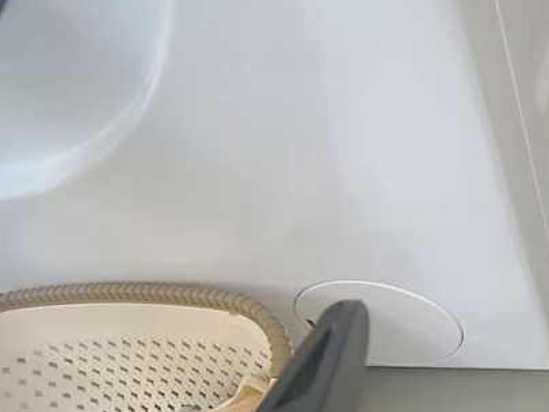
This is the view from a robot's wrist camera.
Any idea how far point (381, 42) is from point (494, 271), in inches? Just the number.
5.9
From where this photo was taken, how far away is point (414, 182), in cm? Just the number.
29.8
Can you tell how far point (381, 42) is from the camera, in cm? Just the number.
24.3
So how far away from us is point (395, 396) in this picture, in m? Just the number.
0.467
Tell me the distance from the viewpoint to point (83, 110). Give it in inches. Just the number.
14.3
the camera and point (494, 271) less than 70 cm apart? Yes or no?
yes
